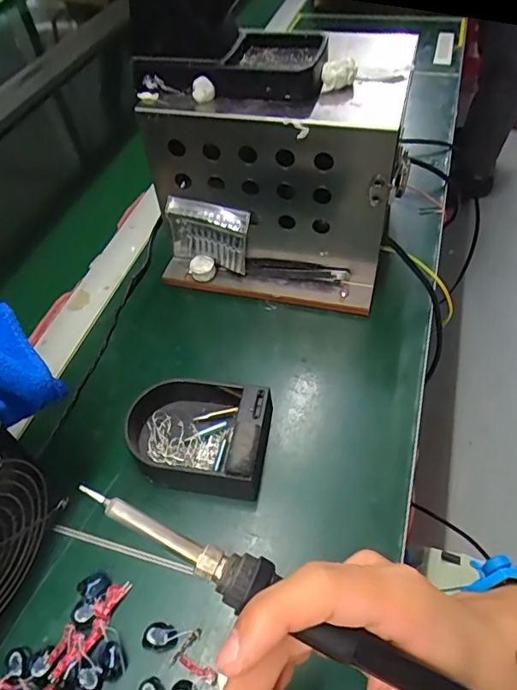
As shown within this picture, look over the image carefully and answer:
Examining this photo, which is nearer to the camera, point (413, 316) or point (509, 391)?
point (413, 316)

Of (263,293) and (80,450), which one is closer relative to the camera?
(80,450)

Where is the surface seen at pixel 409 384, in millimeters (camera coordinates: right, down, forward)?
(121, 32, 402)

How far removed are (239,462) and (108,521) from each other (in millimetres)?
104

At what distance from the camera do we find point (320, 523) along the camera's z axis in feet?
1.113

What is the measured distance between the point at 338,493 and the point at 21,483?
0.206 m

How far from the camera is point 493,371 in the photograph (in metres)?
1.787

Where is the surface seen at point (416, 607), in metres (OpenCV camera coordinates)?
(0.061, 0.101, 0.192)

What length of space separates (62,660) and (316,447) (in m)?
0.207

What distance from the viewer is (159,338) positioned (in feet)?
1.462

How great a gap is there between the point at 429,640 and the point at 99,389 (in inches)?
12.29

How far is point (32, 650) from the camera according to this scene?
299mm

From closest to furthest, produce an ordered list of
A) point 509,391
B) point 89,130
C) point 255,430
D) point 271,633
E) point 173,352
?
point 271,633 → point 255,430 → point 173,352 → point 89,130 → point 509,391

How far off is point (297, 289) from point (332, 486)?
0.612 feet

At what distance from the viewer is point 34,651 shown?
298 mm

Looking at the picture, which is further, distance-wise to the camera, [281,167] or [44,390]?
[281,167]

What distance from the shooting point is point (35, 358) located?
0.298 metres

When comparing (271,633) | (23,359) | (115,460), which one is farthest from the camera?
(115,460)

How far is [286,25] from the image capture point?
0.953 m

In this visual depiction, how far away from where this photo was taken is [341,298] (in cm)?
45.1

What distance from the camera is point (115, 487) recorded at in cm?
36.3

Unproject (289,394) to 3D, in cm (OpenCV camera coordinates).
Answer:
(2.5, 4.0, 40.6)

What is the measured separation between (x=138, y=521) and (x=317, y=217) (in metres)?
0.295
